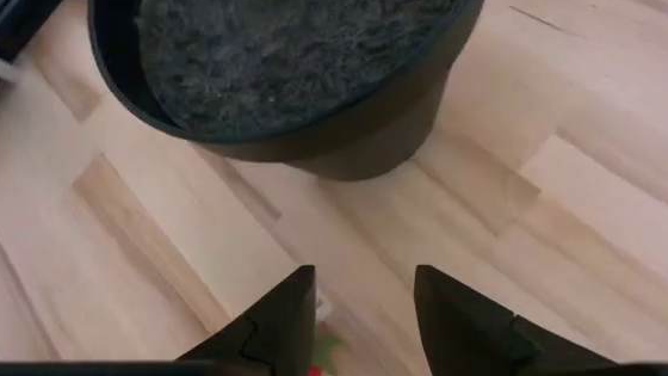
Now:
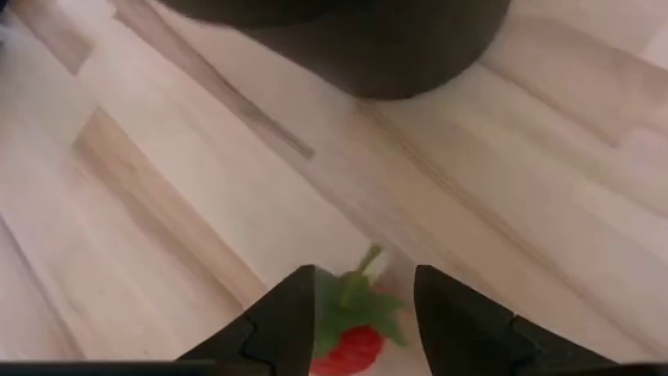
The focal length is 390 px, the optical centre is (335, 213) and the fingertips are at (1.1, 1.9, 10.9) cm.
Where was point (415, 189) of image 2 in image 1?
[357, 254]
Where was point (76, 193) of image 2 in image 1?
[73, 227]
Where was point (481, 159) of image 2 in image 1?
[407, 235]
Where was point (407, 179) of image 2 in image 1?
[352, 245]
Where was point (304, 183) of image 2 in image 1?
[270, 239]
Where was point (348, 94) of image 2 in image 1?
[311, 172]
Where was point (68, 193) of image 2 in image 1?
[65, 226]
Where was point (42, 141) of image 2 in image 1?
[43, 176]
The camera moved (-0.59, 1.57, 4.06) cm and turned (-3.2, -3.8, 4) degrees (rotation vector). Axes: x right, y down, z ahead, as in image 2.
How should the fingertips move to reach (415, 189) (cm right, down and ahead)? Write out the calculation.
Match in image 1: (357, 254)
Lens distortion: small
Without the rotation = (357, 254) rotated by (3.2, 3.8, -4) degrees = (385, 230)
Shift in y = 230 − 189 = 41 px
Pixels from centre = 230 − 213 = 17 px
Depth = (focal length × move down − pixels from centre × move ahead) ÷ shift = (390 × 1.57 − 17 × 4.06) ÷ 41 = (612.3 − 69.02) ÷ 41 = 543.28 ÷ 41 = 13.3 cm
Right of the camera = (x − centre x) × depth ÷ focal length = (415 − 335) × 13.3 ÷ 390 = 2.7 cm
Down from the camera = (y − centre y) × depth ÷ focal length = (189 − 213) × 13.3 ÷ 390 = -0.8 cm
Offset = (right, down, depth) − fingertips = (2.7, -0.8, 13.3) − (1.1, 1.9, 10.9) = (1.6, -2.7, 2.4) cm
Is that point where the fingertips would close? no
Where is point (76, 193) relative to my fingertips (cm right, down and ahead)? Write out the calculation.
Match in image 1: (73, 227)
Lens distortion: small
Without the rotation = (73, 227) rotated by (3.2, 3.8, -4) degrees = (110, 222)
Shift in x = 110 − 76 = 34 px
Pixels from centre = 110 − 335 = -225 px
Depth = (focal length × move right − pixels from centre × move ahead) ÷ shift = (390 × (-0.59) − (-225) × 4.06) ÷ 34 = (-230.1 − (-913.5)) ÷ 34 = 683.4 ÷ 34 = 20.1 cm
Right of the camera ≈ -13.5 cm
Down from the camera ≈ -1.0 cm
Offset = (right, down, depth) − fingertips = (-13.5, -1.0, 20.1) − (1.1, 1.9, 10.9) = (-14.6, -2.9, 9.2) cm
Is that point where the fingertips would close? no
